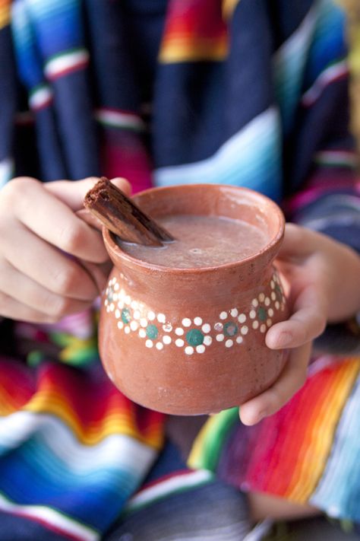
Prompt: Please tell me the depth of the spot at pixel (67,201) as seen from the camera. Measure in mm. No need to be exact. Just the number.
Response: 470

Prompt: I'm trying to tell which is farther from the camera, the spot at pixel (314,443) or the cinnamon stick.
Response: spot at pixel (314,443)

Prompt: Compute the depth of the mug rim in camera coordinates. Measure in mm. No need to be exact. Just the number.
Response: 385

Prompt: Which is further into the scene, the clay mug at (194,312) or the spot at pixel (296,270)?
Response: spot at pixel (296,270)

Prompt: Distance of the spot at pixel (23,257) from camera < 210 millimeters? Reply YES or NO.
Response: NO

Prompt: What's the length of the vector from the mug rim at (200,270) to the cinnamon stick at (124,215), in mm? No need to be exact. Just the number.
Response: 50

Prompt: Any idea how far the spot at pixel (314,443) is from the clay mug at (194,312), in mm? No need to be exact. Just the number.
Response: 188

